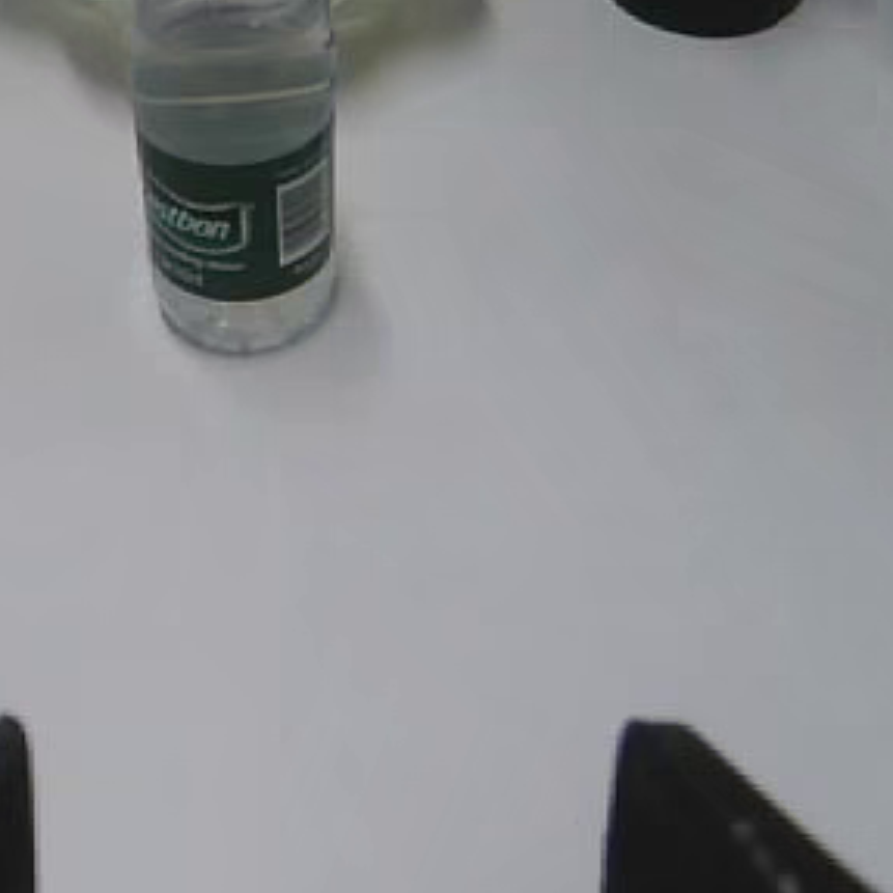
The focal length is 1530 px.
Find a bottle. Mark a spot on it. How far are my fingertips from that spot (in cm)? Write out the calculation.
Where the fingertips would meet: pixel (309, 826), depth: about 12.0 cm
Bottle: pixel (234, 38), depth: about 39.7 cm
Forward = object depth - fingertip depth = 39.7 - 12.0 = 27.7 cm
Right of the fingertips: about -1.4 cm
Down from the fingertips: about -13.1 cm
Total distance = sqrt(forward^2 + right^2 + down^2) = sqrt(27.7^2 + (-1.4)^2 + (-13.1)^2) = 30.7 cm
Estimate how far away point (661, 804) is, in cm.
10.3
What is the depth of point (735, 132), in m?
0.547
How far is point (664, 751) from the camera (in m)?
0.111
